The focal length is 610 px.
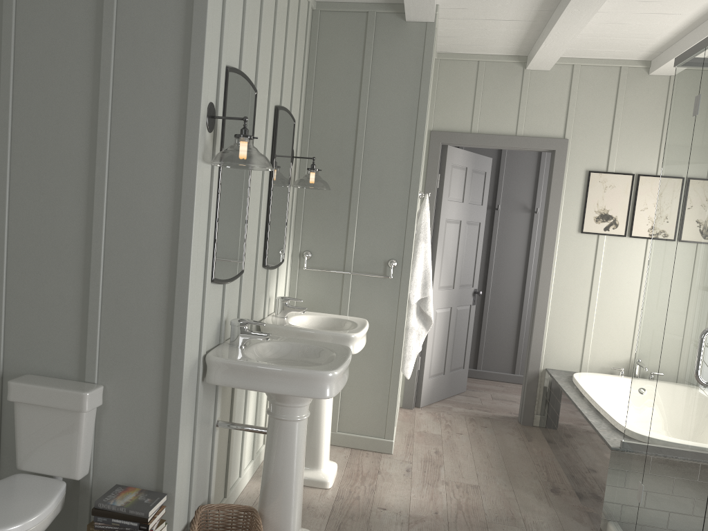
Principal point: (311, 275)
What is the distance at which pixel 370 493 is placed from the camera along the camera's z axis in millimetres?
3338

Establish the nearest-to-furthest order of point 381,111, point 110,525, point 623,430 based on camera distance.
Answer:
point 110,525 → point 623,430 → point 381,111

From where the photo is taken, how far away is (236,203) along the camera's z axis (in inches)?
103

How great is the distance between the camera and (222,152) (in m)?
2.18

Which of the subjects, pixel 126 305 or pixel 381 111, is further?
pixel 381 111

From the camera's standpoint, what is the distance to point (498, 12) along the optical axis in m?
3.68

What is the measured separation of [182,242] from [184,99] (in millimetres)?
504

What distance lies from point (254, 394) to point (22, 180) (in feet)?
5.39

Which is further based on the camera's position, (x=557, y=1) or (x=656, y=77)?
(x=656, y=77)

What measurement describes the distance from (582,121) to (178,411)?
147 inches

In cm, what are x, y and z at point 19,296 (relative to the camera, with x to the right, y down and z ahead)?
(-112, 8, 234)

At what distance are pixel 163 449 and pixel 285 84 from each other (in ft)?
6.45

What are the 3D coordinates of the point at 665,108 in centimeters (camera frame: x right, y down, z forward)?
(255, -119, 439)

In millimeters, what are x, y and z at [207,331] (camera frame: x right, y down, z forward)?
(-414, 224, 2426)

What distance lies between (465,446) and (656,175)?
2409 mm

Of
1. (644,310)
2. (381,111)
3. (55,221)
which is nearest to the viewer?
(55,221)

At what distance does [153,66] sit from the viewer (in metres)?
2.17

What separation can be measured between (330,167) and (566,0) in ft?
5.20

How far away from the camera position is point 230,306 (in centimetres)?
274

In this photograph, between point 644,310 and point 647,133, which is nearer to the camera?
point 644,310

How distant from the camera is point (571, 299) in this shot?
182 inches

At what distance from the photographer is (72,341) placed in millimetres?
2316

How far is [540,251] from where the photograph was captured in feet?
15.3
